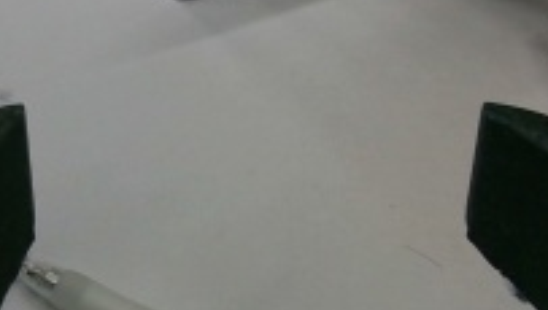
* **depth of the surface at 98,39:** 256 millimetres.
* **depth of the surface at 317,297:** 192 millimetres.
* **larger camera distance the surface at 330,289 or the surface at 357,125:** The surface at 357,125.
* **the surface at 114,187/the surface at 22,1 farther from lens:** The surface at 22,1.
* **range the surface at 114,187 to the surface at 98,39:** 87 millimetres.
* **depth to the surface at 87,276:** 177 millimetres.
